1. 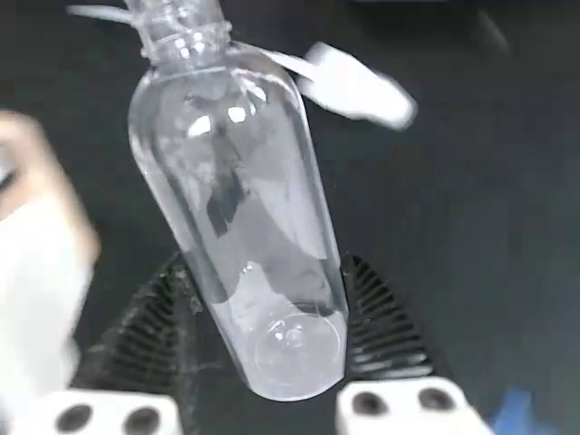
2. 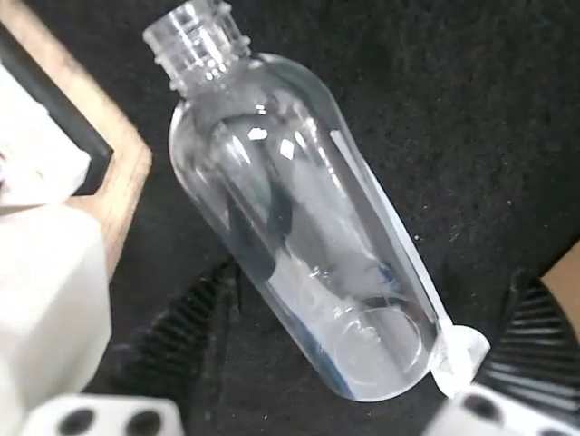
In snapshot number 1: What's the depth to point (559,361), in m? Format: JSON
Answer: {"answer_m": 0.340}
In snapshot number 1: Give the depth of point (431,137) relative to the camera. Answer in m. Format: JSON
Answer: {"answer_m": 0.221}
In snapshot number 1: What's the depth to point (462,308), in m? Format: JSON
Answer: {"answer_m": 0.284}
